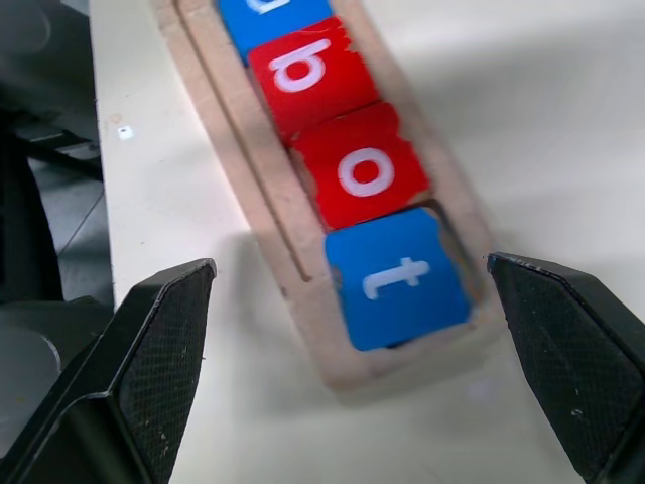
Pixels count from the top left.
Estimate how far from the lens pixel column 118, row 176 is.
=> Its depth is about 14 cm.
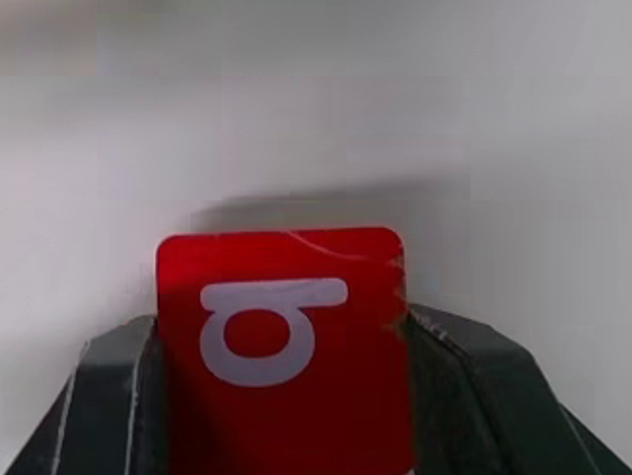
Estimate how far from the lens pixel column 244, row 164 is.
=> Its depth is about 12 cm.
